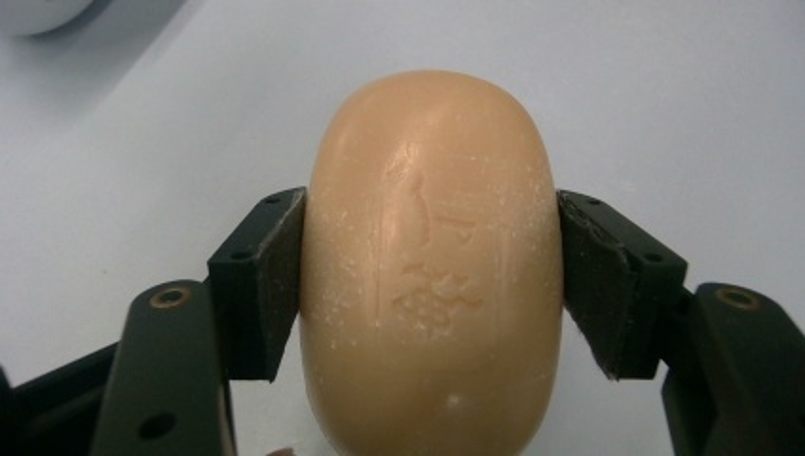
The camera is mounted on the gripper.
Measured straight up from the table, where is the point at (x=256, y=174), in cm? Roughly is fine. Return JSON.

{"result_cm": 0}

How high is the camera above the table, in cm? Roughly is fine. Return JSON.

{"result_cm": 16}

